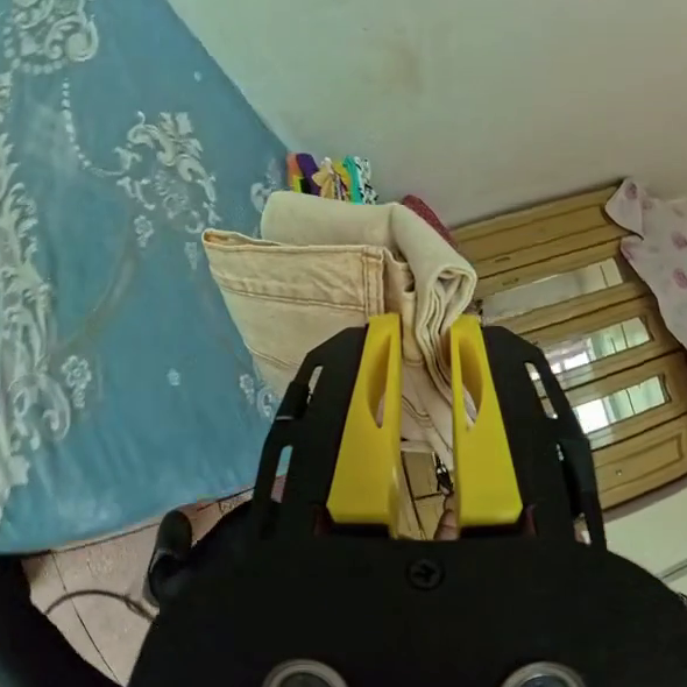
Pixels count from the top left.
[request] Tell me the distance from the viewpoint to the surface at (294,583).
A) 9.6 centimeters
B) 5.0 centimeters
C) 18.4 centimeters
D) 2.6 centimeters
[reply] B)
[request] Tell me the distance from the viewpoint to the surface at (491,132).
A) 118.6 centimeters
B) 80.7 centimeters
C) 174.3 centimeters
[reply] A)
[request] Of the two, the surface at (144,285) and the surface at (544,186), which one is farther back?
A) the surface at (544,186)
B) the surface at (144,285)
[reply] A)
[request] i need the depth for the surface at (667,443)
A) 129.0 centimeters
B) 513.5 centimeters
C) 257.3 centimeters
D) 1024.8 centimeters
[reply] A)
